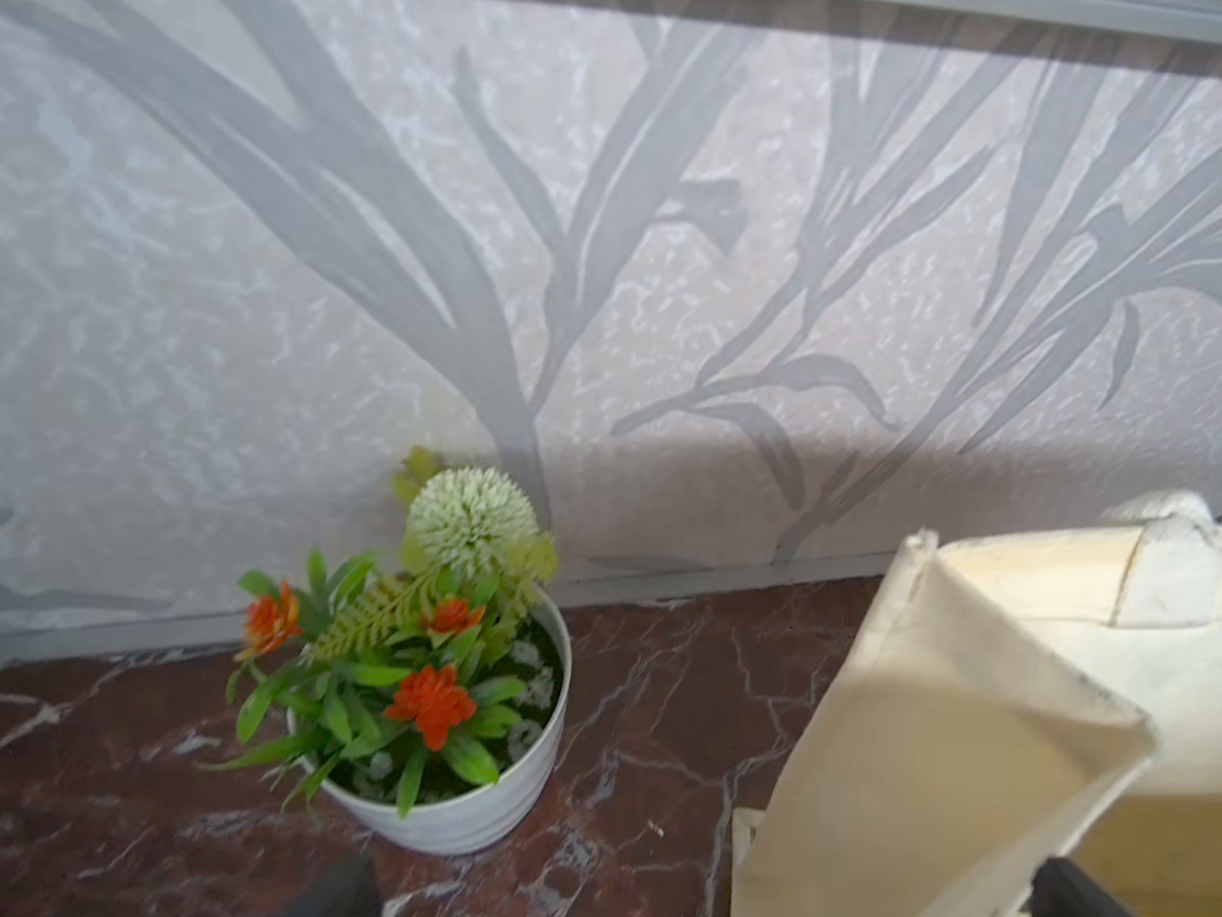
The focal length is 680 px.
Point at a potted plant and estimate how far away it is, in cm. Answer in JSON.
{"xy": [416, 689], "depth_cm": 27.5}
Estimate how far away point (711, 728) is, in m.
0.457
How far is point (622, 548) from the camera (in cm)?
52.7
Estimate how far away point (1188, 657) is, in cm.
23.2
